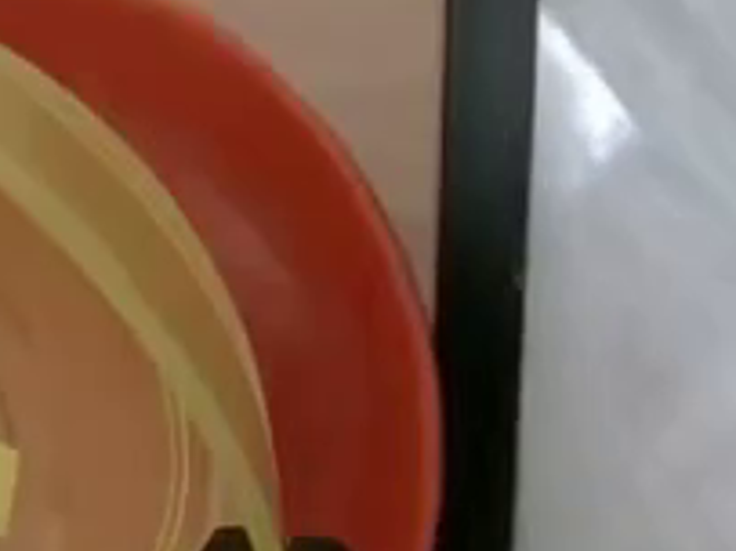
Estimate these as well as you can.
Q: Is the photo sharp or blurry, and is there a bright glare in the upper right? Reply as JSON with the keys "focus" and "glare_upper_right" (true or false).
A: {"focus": "blurry", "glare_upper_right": true}
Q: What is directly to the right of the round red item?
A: A black strip runs along the right side of the round red item.
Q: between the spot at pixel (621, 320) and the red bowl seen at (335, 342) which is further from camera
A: the spot at pixel (621, 320)
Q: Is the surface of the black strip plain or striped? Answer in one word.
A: Plain
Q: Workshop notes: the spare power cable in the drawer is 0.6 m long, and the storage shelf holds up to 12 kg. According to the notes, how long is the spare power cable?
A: 0.6 m
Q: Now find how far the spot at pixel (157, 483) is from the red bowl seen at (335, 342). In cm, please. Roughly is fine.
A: 4 centimetres
